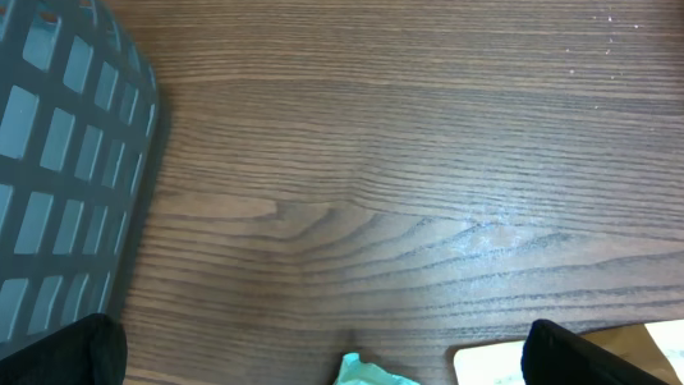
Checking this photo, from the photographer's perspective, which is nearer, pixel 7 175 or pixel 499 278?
pixel 7 175

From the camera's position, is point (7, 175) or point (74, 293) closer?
point (7, 175)

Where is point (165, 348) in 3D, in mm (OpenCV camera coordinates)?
(-117, 104, 269)

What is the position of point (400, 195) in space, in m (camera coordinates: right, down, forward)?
(0.038, 0.002, 0.276)

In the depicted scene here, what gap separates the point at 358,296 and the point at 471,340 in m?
0.073

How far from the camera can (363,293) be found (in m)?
0.267

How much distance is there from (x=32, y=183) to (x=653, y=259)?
33.0cm

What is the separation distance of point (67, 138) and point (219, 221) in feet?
0.393

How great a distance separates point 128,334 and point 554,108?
1.054ft

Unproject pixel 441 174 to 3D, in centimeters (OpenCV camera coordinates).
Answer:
(6.5, -1.2, 27.6)

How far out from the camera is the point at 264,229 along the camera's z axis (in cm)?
27.9

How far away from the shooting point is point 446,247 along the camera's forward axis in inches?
10.56

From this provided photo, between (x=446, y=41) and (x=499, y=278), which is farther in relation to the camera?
(x=446, y=41)

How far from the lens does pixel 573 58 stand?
0.283 m

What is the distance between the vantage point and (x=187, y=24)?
311 millimetres

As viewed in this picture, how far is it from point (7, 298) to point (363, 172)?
0.657 feet

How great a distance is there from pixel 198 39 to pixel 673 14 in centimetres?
32.8

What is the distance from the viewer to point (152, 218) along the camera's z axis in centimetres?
28.6

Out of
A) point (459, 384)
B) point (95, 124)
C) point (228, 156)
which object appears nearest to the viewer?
point (95, 124)

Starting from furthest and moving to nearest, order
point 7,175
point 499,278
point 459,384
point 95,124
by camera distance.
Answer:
point 499,278
point 459,384
point 95,124
point 7,175

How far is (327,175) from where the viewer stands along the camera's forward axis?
282 mm

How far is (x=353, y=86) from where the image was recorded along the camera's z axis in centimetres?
29.2

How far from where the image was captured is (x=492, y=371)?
23.7 centimetres
